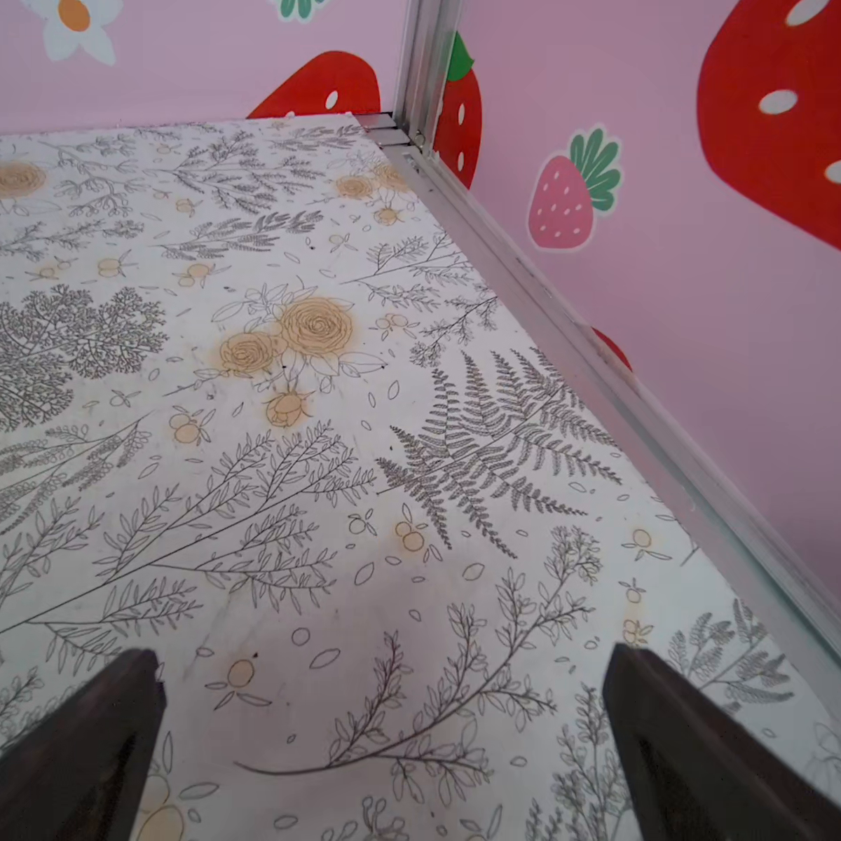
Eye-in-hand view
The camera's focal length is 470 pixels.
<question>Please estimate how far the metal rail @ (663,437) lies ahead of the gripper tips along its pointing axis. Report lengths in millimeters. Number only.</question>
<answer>176</answer>
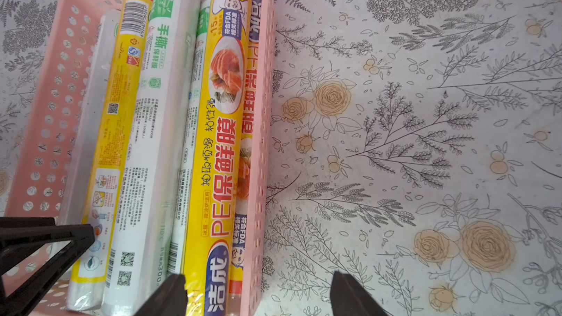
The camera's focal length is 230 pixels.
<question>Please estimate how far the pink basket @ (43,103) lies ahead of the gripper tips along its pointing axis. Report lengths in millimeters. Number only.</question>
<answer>204</answer>
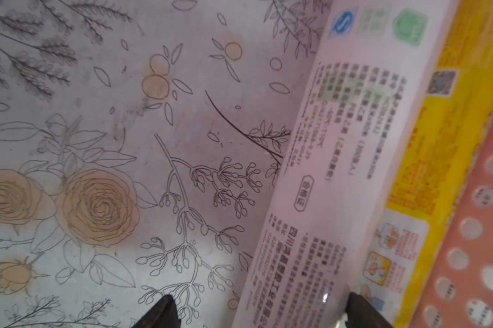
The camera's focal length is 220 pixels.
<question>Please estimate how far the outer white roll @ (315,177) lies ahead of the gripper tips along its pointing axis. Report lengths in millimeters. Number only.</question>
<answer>11</answer>
